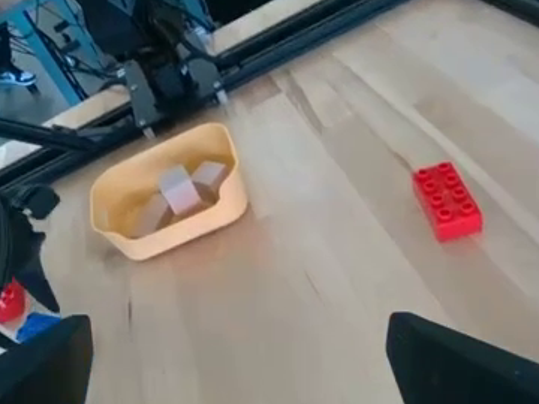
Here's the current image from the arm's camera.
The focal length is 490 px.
Input: If the robot shifts sideways to the camera's right, does it go away from or toward the red block near (448, 204)?
(A) away from
(B) toward
Output: (B) toward
Input: Where should a robot be, left or right of the yellow tray near (125, 186), to pull it away from the side edge of the picture it's nearest?
(A) left
(B) right
Output: (B) right
Input: If this photo were printed and then turned round through a half circle, which side would the yellow tray near (125, 186) be on, left or right?
(A) right
(B) left
Output: (A) right
Input: If the red block near (448, 204) slid straight toward the gripper, which way would it move across this image, right or left?
(A) right
(B) left
Output: (B) left
